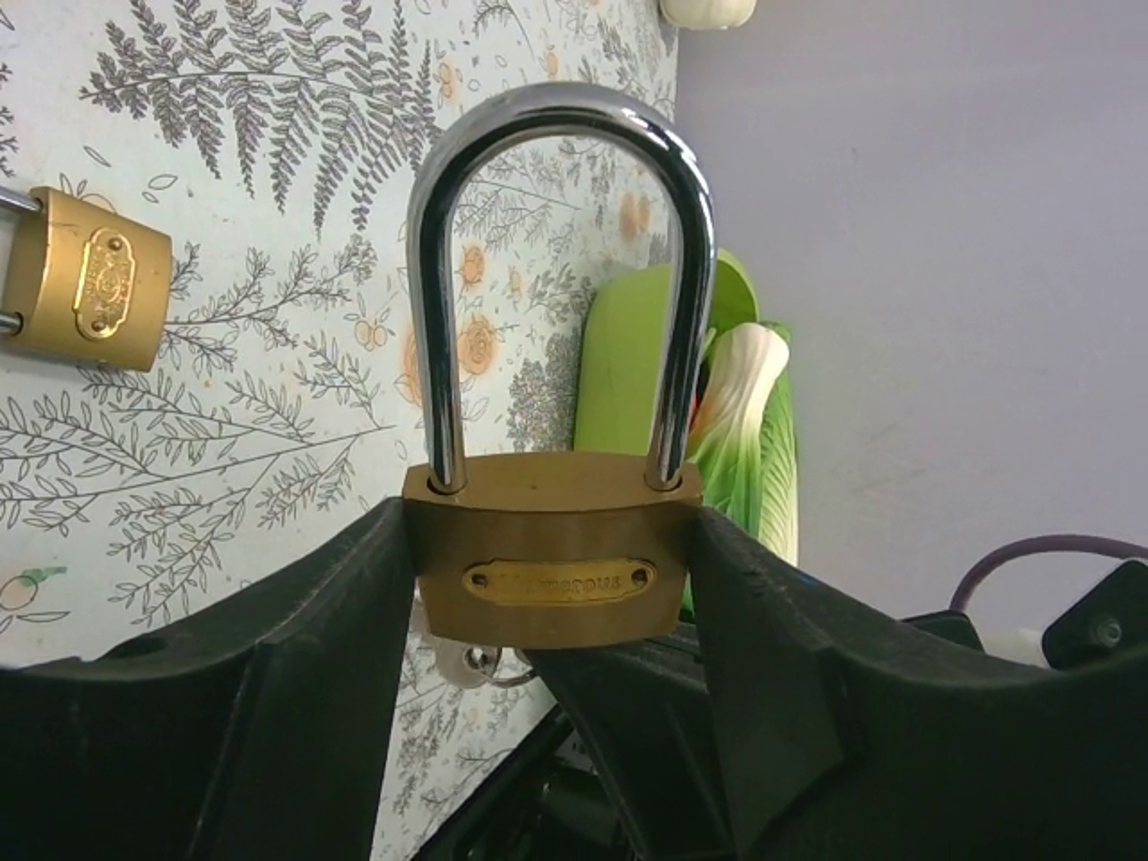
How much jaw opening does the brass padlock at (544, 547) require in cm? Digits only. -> 5.0
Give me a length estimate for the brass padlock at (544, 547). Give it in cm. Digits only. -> 10.4
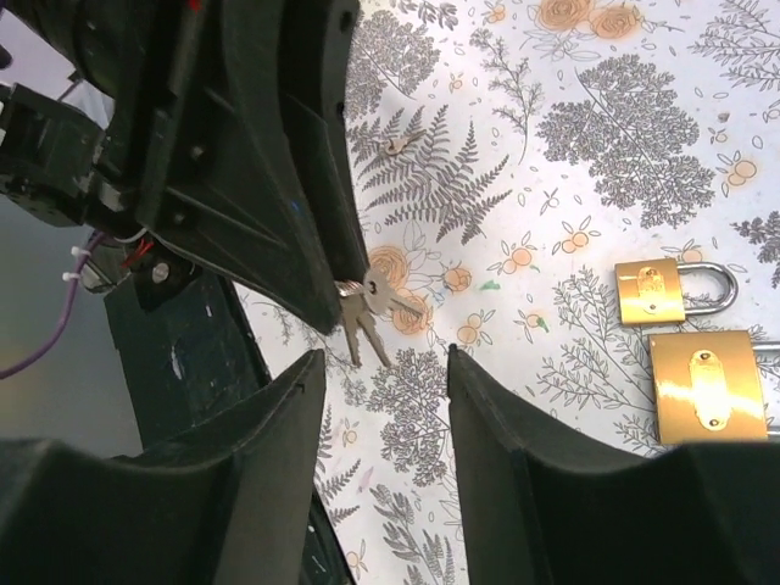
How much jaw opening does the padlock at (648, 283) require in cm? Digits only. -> 3.4
